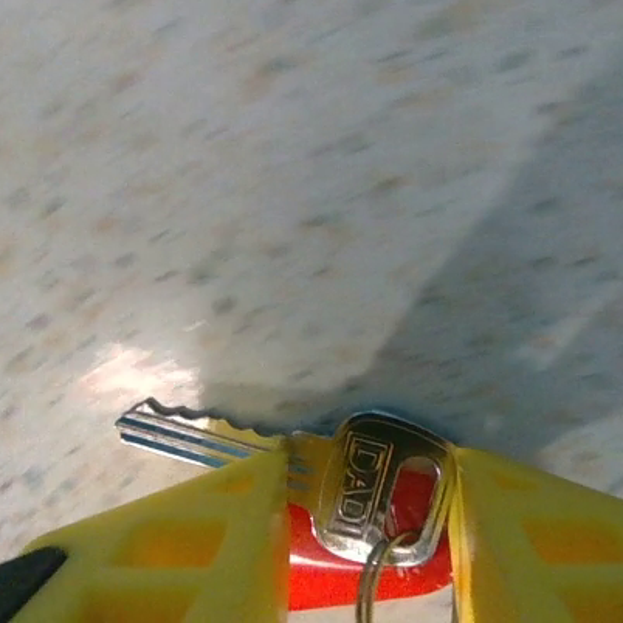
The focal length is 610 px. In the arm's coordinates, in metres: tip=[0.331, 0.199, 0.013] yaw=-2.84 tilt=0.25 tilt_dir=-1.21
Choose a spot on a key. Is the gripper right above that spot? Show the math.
Key: pixel (329, 468)
Where the gripper would land: (370, 479)
Error right in the image ≈ -0.007 m
Error up in the image ≈ 0.001 m
Image right, in the arm's axes = (cos(yaw), sin(yaw)) = (cos(-2.84), sin(-2.84)) = (-0.955, -0.297)
Image up, in the arm's axes = (-sin(yaw), cos(yaw)) = (0.297, -0.955)
Move = error right · image right + error up · image up = -0.007 · (-0.955, -0.297) + 0.001 · (0.297, -0.955) = (0.007, 0.001) m
New position = tip + move = (0.331, 0.199) + (0.007, 0.001) = (0.338, 0.200) m
Length of the move = √(0.007² + 0.001²) = 0.007 m
Lined up (within 0.02 m)? 0.007 < 0.02, so yes
